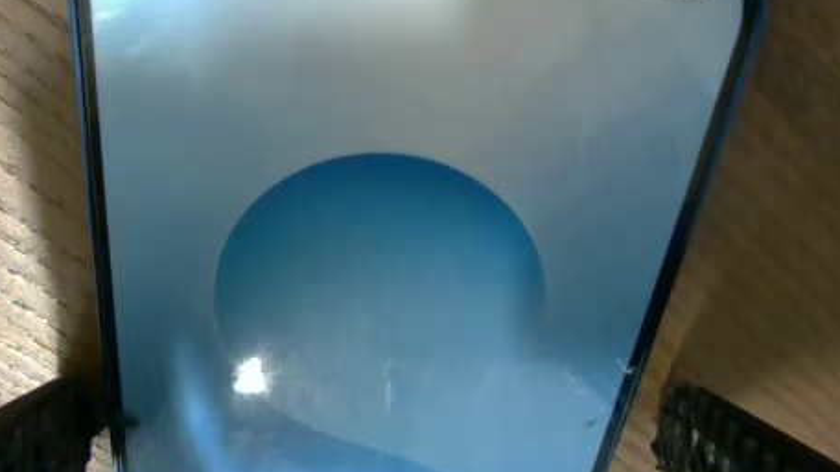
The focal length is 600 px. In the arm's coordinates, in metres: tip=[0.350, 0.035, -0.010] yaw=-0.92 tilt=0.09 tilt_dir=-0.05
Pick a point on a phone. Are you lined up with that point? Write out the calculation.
Phone: at (409, 80)
Spot straight below the gripper: (374, 415)
Gap right in the picture ≈ 0.004 m
Gap up in the picture ≈ 0.053 m
Picture right, in the arm's axes = (cos(yaw), sin(yaw)) = (cos(-0.92), sin(-0.92)) = (0.606, -0.796)
Picture up, in the arm's axes = (-sin(yaw), cos(yaw)) = (0.796, 0.606)
Move = gap right × picture right + gap up × picture up = 0.004 × (0.606, -0.796) + 0.053 × (0.796, 0.606) = (0.045, 0.029) m
Goal = tip + move = (0.350, 0.035) + (0.045, 0.029) = (0.395, 0.064) m
Length of the move = √(0.045² + 0.029²) = 0.054 m
Lined up (within 0.02 m)? 0.054 ≥ 0.02, so no
